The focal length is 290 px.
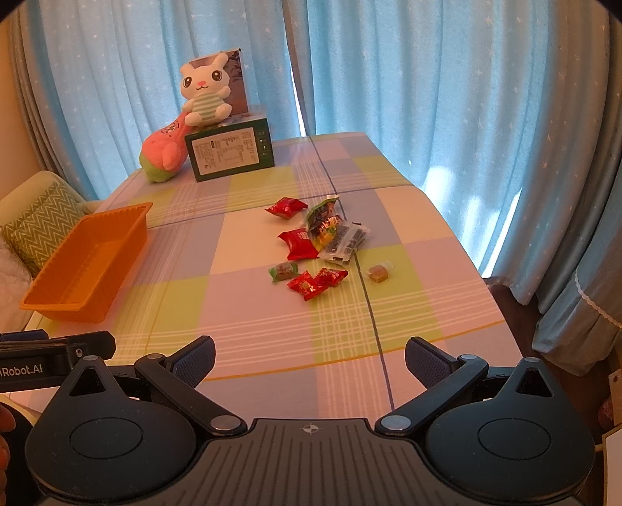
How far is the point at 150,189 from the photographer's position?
695 mm

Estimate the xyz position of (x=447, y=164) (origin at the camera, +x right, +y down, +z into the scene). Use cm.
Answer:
(49.1, -37.9, 91.6)

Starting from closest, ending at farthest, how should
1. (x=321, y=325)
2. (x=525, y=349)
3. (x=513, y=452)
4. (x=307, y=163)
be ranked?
(x=513, y=452) → (x=321, y=325) → (x=307, y=163) → (x=525, y=349)

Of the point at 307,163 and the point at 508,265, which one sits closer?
the point at 307,163

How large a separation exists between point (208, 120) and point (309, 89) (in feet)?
1.199

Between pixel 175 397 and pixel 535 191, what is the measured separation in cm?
128.7

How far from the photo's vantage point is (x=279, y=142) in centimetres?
83.0

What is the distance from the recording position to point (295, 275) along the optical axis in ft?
1.327

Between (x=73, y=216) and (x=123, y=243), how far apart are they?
103.2 centimetres

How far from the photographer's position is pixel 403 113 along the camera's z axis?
81.8 centimetres

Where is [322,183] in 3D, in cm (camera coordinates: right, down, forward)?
(2.6, -18.2, 59.6)

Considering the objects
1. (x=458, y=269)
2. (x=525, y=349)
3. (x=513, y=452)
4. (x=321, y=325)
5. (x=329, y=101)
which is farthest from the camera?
(x=525, y=349)

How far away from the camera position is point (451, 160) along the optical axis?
0.902 meters

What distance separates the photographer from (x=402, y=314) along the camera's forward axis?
34.0 cm

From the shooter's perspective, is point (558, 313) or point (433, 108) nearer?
point (433, 108)

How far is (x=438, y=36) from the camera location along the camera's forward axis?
0.594m

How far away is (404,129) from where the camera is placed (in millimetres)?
856

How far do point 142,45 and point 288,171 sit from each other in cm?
80.7

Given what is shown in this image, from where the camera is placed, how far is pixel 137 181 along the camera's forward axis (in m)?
0.766

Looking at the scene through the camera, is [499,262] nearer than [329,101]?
No

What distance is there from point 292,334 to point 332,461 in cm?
29.5

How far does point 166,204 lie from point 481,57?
3.312ft

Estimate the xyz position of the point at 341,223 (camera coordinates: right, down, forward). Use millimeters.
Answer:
(49, -74, 457)
